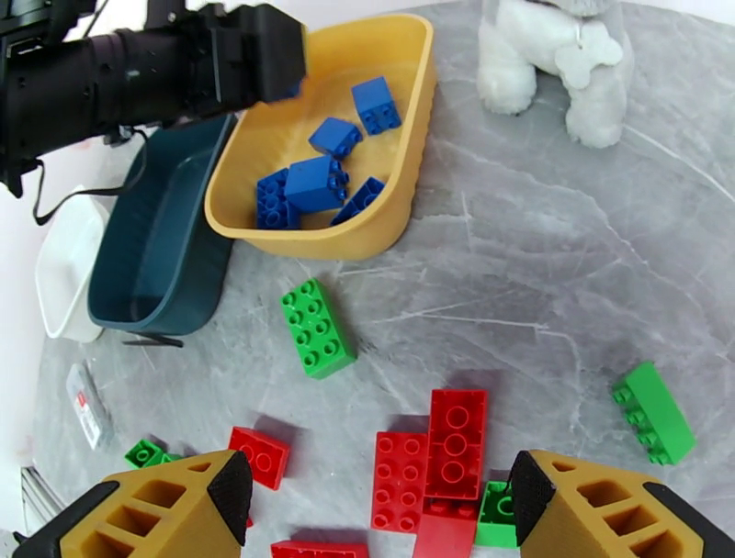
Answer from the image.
- How big is the gap between the gripper tips and the blue brick located at (373, 99) in centimeters? Tell me briefly.
- From the end effector fingertips to the blue brick located at (373, 99) it is 29.0 cm.
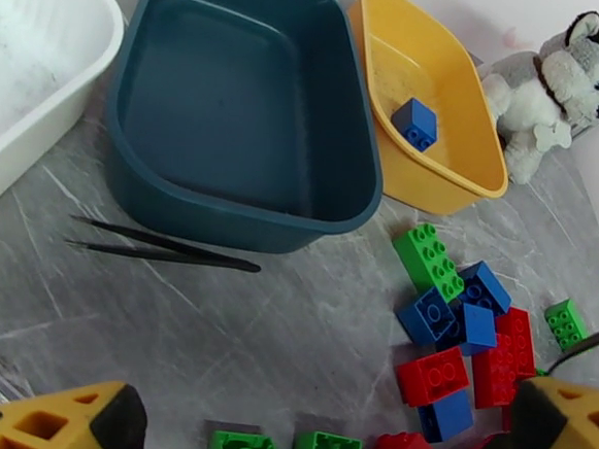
- How big is the gap between the gripper tips and the red lego located at (432, 377) in centimeters? Tell me briefly.
- From the end effector fingertips to the red lego located at (432, 377) it is 20.9 cm.
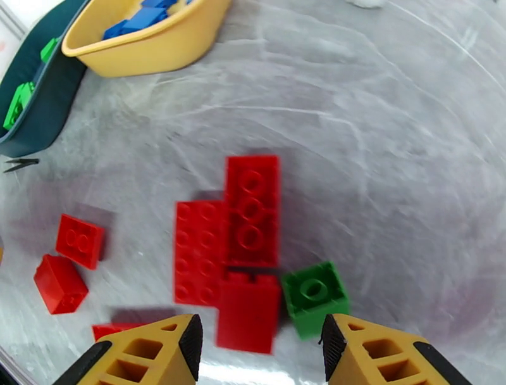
- How big is the gap between the gripper tips and the green lego located at (315, 293) in centimeters? Tell me briefly.
- From the end effector fingertips to the green lego located at (315, 293) it is 6.0 cm.
